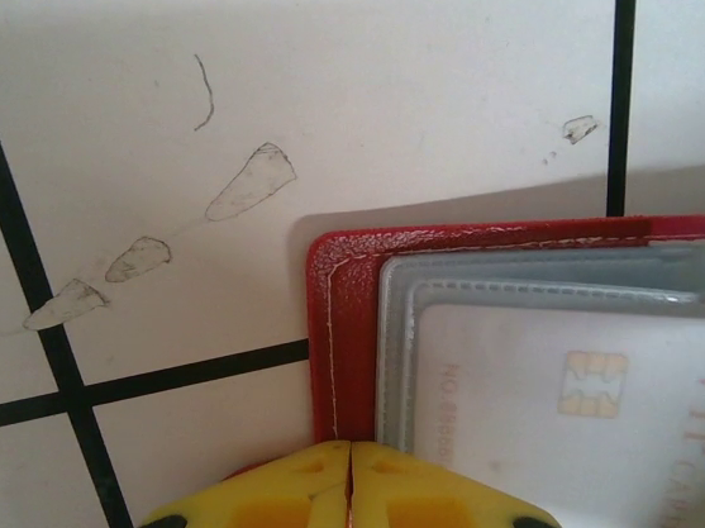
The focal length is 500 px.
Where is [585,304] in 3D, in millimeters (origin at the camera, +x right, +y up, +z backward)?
(36, -6, -79)

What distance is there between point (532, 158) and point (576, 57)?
1.8cm

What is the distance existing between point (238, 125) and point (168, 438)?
5.4 cm

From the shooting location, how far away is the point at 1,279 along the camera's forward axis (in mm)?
72

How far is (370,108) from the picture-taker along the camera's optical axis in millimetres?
79

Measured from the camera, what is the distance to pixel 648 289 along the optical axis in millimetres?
79

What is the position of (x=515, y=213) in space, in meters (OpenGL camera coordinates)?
(0.029, 0.009, -0.090)

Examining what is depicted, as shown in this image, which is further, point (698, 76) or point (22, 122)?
point (698, 76)

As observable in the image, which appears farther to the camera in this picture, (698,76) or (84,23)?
(698,76)

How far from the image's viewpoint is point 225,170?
76 millimetres

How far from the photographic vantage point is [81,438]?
8.2 cm

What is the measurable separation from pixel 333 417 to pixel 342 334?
0.63 inches

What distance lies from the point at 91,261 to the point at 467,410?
0.065 metres

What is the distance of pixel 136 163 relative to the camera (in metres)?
0.073

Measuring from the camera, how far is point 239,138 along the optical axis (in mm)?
75

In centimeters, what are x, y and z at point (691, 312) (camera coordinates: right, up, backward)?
(5.2, -0.7, -7.7)

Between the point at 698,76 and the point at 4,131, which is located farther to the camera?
the point at 698,76

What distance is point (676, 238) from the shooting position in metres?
0.085

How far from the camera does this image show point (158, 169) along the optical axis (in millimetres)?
74

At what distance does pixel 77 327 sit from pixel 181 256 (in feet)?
0.065
